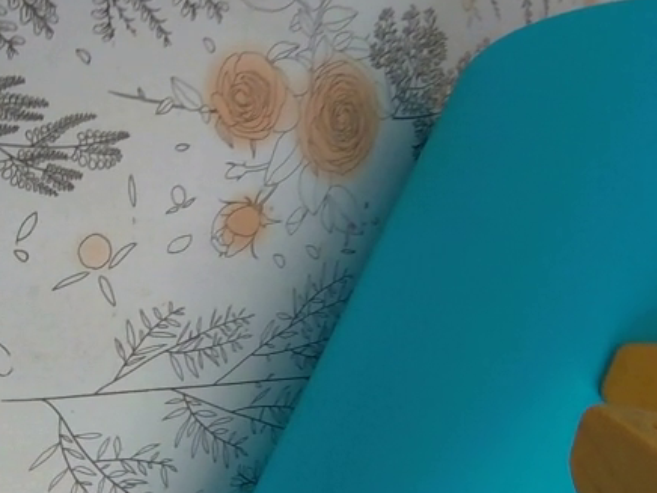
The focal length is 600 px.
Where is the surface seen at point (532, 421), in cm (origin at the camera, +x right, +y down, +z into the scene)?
(5.1, 4.4, 15.6)

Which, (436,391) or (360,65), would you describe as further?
(360,65)

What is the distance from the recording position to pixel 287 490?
0.574ft

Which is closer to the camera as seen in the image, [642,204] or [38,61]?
[38,61]

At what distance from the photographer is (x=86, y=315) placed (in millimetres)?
150

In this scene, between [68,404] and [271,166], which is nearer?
[68,404]

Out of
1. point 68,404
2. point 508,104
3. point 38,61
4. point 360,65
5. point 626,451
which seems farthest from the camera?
point 360,65

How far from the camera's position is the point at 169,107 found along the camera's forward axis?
0.514 feet

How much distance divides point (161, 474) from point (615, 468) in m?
0.131

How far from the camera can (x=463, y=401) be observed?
15.9 cm

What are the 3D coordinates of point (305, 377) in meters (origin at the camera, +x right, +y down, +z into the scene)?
(-0.009, 0.047, 0.217)

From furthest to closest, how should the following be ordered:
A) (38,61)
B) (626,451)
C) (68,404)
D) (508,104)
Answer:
(508,104) > (68,404) > (38,61) > (626,451)

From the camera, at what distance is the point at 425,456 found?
0.519 feet

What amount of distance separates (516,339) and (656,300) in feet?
0.123

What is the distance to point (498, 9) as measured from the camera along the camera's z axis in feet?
0.885

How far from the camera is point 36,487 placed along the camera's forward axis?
0.484 ft

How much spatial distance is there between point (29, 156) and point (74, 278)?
0.033 metres

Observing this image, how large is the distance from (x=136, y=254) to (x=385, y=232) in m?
0.084

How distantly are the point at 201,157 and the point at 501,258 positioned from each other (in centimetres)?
8.8

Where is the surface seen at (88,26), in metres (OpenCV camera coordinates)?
(-0.058, -0.053, 0.136)

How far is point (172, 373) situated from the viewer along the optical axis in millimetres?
173

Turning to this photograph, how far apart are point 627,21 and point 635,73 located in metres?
0.016

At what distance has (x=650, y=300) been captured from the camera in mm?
162
